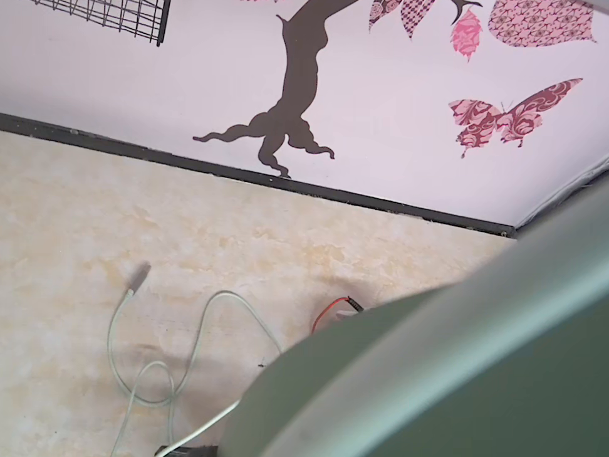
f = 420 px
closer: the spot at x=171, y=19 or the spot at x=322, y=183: the spot at x=171, y=19
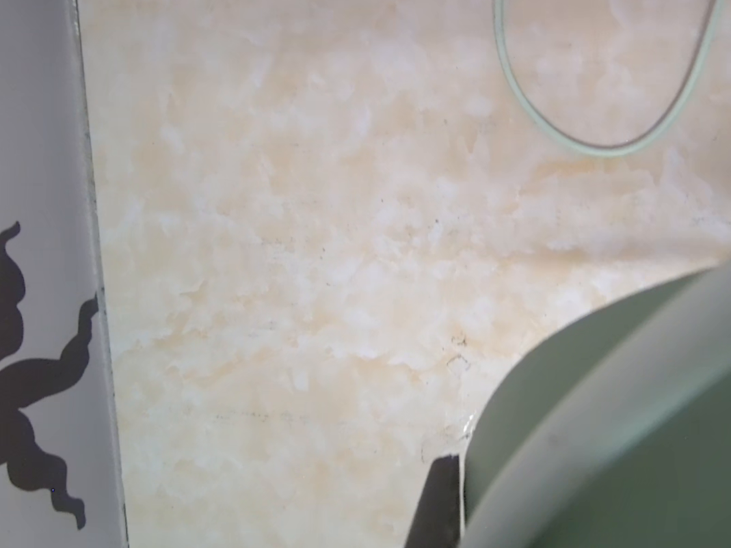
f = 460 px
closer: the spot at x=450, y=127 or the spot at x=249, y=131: the spot at x=450, y=127
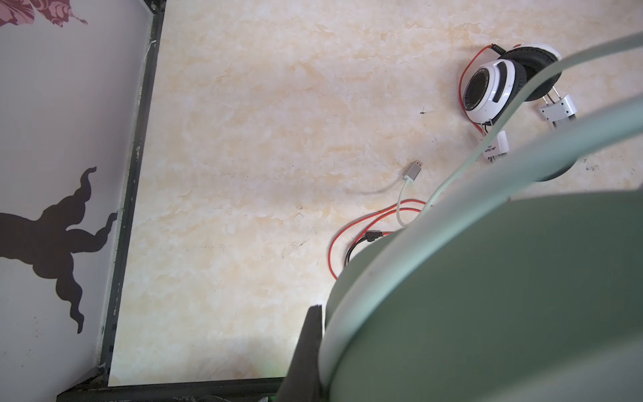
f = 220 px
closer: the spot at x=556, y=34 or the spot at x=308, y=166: the spot at x=308, y=166
